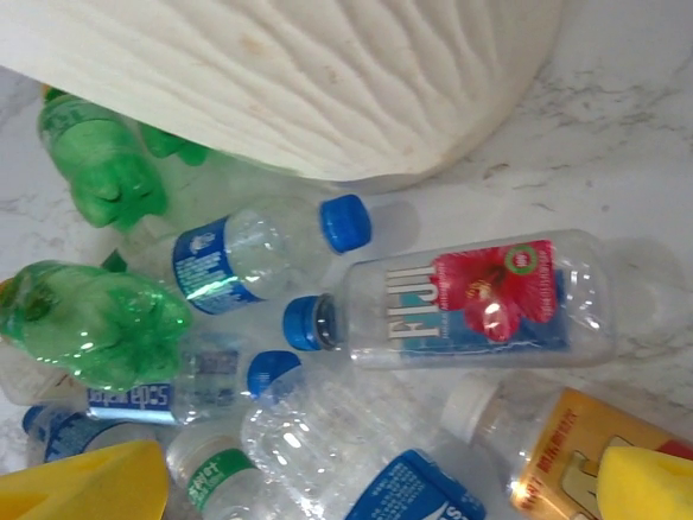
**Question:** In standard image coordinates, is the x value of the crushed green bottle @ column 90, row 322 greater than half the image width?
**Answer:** No.

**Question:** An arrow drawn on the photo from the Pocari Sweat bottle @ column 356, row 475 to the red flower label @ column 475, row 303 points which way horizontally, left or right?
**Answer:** Right.

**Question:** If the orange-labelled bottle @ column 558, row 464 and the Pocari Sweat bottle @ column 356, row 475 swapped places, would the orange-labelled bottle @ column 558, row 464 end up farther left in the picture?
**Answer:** Yes.

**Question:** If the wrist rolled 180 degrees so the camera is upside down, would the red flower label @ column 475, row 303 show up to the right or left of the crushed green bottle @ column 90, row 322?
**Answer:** Left.

